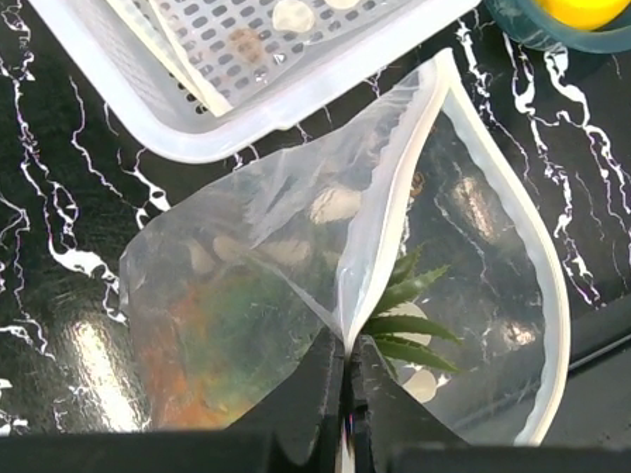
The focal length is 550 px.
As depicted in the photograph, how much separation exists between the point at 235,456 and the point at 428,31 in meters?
0.308

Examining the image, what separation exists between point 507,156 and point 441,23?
0.498 feet

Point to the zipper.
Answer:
[559, 294]

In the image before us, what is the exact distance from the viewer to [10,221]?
353 mm

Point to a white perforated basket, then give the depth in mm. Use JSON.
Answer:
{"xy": [327, 76], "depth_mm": 293}

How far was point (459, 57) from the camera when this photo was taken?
42.3 cm

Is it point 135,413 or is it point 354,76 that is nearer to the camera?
point 354,76

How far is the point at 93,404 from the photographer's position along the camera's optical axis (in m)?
0.353

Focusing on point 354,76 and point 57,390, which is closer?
point 354,76

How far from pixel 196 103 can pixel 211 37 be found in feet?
0.182

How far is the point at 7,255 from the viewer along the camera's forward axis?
1.152 feet

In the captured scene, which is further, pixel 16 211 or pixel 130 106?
pixel 16 211

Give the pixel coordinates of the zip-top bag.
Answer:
[257, 280]

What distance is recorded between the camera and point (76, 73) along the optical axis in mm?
367

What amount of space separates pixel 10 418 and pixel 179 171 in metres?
0.187

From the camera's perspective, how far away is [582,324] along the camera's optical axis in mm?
429

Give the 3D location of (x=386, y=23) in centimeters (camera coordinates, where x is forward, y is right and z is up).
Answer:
(30.8, 4.0, 11.8)

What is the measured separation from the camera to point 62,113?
1.194 ft

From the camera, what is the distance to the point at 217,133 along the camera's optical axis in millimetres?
278

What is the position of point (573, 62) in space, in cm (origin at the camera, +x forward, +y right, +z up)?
(44.3, 21.2, 14.3)
